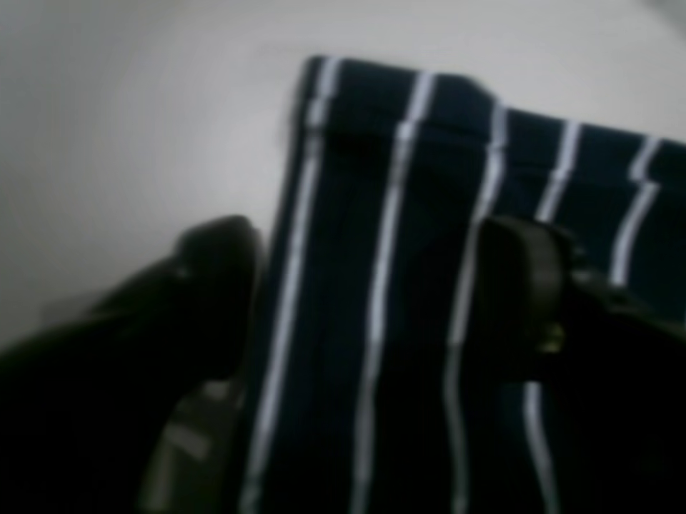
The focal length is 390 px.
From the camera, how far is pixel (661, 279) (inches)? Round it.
4 inches.

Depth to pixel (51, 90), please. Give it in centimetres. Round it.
12 centimetres.

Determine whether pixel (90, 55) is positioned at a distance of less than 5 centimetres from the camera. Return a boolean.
False

